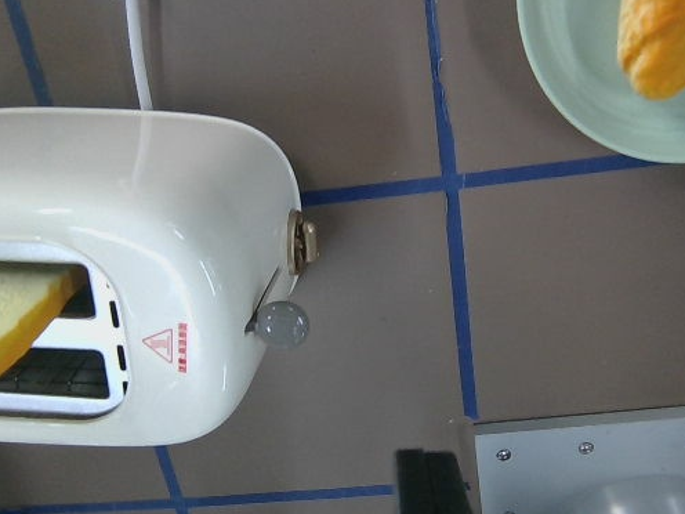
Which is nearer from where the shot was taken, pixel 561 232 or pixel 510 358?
pixel 561 232

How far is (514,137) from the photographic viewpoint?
384 mm

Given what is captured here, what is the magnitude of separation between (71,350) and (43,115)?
0.520 feet

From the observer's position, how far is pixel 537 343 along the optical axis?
43.9 cm

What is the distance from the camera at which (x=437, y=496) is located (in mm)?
132

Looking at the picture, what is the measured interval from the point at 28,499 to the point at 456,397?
1.213 ft

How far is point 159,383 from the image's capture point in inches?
11.28

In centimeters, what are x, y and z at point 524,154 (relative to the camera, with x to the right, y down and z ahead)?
(11.2, -6.4, 38.8)

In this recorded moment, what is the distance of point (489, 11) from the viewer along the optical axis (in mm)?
358

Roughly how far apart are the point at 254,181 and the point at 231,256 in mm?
66

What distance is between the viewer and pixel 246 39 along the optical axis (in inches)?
14.94

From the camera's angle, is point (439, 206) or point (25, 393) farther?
point (439, 206)

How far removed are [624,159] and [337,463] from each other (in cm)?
30.7

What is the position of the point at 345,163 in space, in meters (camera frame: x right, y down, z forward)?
(0.002, -0.059, 0.403)

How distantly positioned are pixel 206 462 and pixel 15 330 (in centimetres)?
29.1

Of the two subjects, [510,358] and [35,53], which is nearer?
[35,53]

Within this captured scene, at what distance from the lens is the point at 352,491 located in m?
0.511

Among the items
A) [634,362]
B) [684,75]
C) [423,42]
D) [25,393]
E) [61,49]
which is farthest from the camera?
[634,362]

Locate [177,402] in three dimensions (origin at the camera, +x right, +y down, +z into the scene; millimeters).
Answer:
(-73, 65, 290)

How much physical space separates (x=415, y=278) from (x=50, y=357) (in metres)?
0.224

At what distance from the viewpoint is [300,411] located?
1.587 feet

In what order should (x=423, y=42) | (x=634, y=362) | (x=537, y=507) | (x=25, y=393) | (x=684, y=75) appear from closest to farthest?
(x=25, y=393)
(x=684, y=75)
(x=423, y=42)
(x=634, y=362)
(x=537, y=507)

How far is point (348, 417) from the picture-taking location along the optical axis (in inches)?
18.95
